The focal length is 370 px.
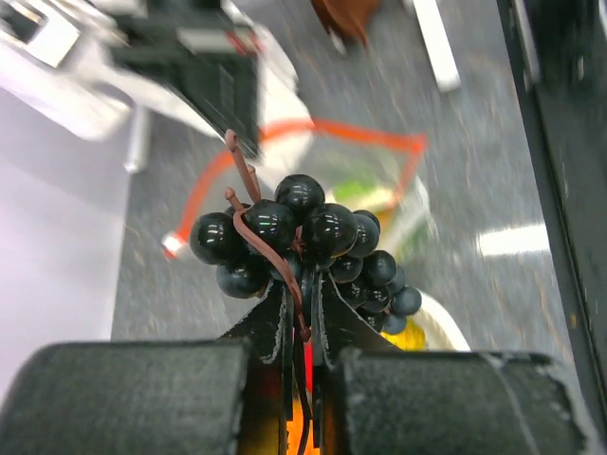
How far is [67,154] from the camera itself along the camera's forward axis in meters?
0.668

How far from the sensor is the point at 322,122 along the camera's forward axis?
0.593 m

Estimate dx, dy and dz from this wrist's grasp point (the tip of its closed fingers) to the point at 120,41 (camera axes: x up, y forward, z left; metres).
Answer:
(0.137, 0.083, 0.117)

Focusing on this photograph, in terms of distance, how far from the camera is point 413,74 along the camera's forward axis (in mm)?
545

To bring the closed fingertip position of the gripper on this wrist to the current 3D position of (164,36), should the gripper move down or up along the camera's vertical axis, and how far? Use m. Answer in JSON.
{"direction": "up", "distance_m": 0.140}

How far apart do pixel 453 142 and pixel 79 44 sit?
42.6 cm

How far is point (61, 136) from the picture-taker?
0.662 metres

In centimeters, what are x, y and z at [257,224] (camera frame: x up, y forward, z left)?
(0.2, 12.0, 1.7)

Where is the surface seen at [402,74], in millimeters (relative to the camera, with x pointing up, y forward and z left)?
(231, 553, -140)

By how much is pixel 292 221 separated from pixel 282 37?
0.657m

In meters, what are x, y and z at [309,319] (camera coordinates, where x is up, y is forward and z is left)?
(-0.024, 0.100, 0.000)

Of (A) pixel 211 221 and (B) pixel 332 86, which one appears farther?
(B) pixel 332 86

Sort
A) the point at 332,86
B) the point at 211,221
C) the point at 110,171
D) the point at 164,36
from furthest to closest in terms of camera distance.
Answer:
the point at 110,171
the point at 332,86
the point at 164,36
the point at 211,221

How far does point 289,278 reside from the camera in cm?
11.6

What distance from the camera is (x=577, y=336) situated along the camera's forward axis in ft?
1.279

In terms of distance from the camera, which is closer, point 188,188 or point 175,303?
point 175,303

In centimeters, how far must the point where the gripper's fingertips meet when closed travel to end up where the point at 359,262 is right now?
2.3

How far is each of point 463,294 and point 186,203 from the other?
0.486 metres

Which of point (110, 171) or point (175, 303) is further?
point (110, 171)

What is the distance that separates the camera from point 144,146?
75.0 centimetres

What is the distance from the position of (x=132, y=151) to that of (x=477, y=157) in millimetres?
636

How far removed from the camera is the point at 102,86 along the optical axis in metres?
0.513

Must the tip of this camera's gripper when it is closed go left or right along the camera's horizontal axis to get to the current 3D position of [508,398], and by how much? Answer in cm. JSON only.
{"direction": "right", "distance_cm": 1.8}

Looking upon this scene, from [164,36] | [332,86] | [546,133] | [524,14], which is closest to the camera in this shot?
[164,36]

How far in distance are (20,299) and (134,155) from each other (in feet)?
1.052

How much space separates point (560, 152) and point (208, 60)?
41.1 cm

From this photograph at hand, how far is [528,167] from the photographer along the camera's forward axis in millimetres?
448
